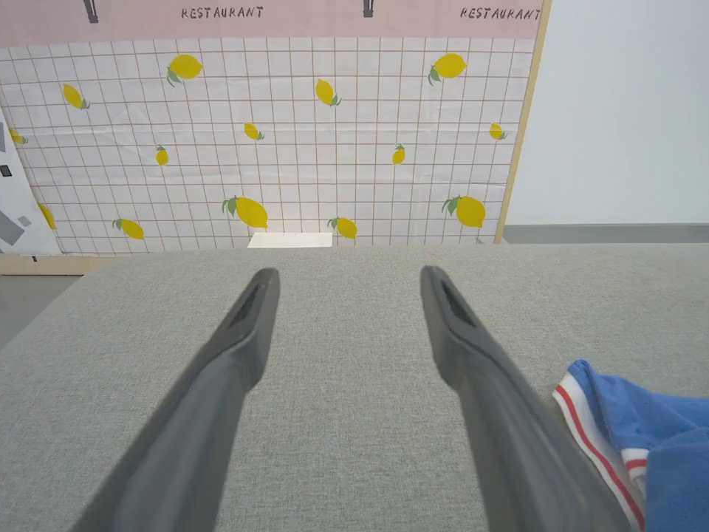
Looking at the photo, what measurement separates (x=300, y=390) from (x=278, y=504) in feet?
0.245

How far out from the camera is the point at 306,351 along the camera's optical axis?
0.289m

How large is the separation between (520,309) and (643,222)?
1.067 m

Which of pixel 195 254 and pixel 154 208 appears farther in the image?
pixel 154 208

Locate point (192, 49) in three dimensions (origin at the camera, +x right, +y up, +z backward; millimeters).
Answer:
(-316, 422, -668)

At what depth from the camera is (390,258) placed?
0.409 meters

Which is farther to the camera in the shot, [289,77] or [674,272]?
[289,77]

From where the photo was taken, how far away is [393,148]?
0.788m

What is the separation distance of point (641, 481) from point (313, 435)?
18.3cm

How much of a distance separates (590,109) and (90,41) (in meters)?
1.154

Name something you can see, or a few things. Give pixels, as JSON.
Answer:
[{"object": "garment", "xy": [690, 437]}]

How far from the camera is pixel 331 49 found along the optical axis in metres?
0.684

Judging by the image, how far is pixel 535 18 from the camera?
2.209 ft

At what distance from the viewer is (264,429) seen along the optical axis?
23.3cm

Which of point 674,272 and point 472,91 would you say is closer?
point 674,272

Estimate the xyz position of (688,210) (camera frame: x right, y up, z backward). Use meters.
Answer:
(0.997, 0.167, -1.091)

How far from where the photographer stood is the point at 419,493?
0.201m

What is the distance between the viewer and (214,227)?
0.867m
